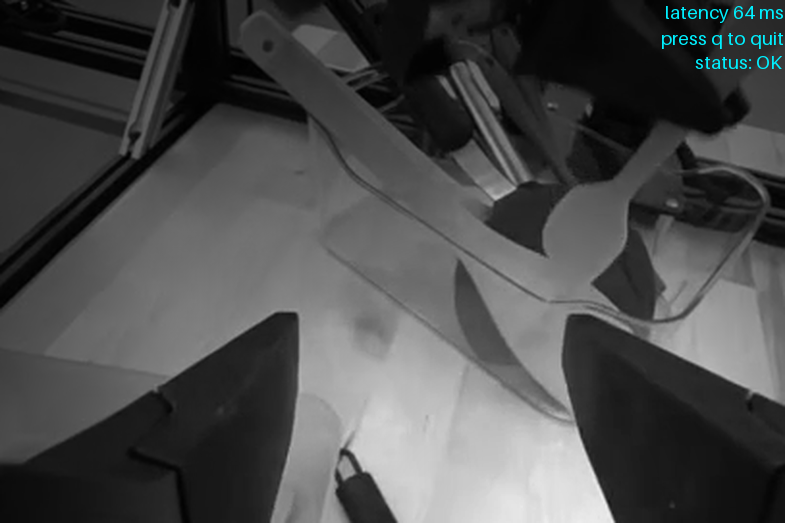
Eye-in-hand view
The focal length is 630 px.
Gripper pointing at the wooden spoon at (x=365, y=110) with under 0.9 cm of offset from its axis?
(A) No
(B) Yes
(A)
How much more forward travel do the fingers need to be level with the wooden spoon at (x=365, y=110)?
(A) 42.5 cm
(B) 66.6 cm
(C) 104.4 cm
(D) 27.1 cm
(D)
